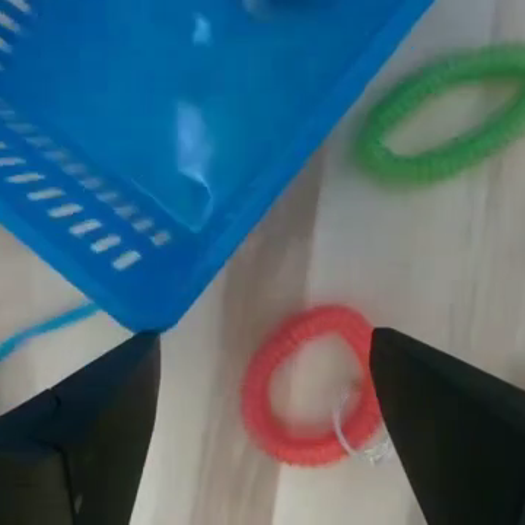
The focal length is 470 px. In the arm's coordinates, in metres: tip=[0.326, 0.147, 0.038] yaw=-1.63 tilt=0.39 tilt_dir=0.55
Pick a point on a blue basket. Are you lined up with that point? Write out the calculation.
Blue basket: pixel (123, 118)
Spot straight below the gripper: (291, 320)
Gap right in the image ≈ -0.055 m
Gap up in the image ≈ 0.068 m
Image right, in the arm's axes = (cos(yaw), sin(yaw)) = (cos(-1.63), sin(-1.63)) = (-0.059, -0.998)
Image up, in the arm's axes = (-sin(yaw), cos(yaw)) = (0.998, -0.059)
Move = gap right * image right + gap up * image up = -0.055 * (-0.059, -0.998) + 0.068 * (0.998, -0.059) = (0.071, 0.051) m
Target = tip + move = (0.326, 0.147) + (0.071, 0.051) = (0.397, 0.198) m
Length of the move = sqrt(0.071^2 + 0.051^2) = 0.087 m
Lined up (within 0.02 m)? 0.087 >= 0.02, so no
